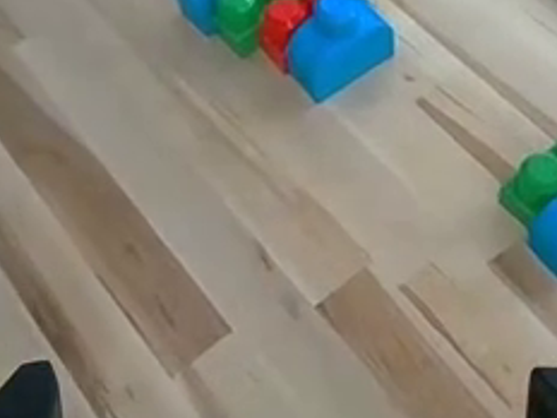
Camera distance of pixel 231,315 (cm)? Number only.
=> 44.6
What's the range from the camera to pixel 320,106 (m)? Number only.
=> 0.508
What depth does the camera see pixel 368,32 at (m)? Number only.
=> 0.483
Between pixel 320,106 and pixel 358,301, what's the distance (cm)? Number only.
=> 13.8
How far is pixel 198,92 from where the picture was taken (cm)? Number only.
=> 52.9
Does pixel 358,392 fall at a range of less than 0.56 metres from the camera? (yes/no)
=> yes
